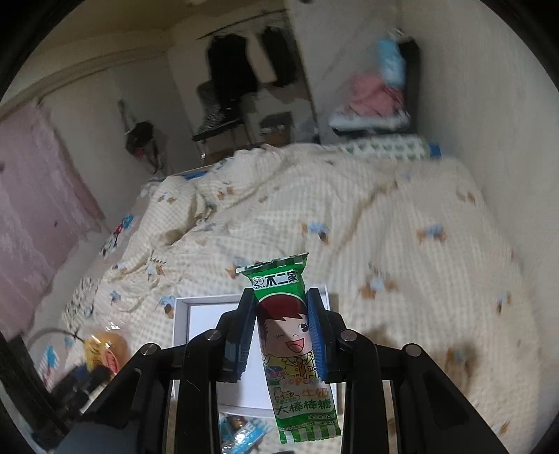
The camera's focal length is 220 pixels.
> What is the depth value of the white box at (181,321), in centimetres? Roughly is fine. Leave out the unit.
32
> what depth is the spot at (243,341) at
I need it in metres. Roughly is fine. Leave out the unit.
0.08
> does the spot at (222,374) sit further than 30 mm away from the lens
yes
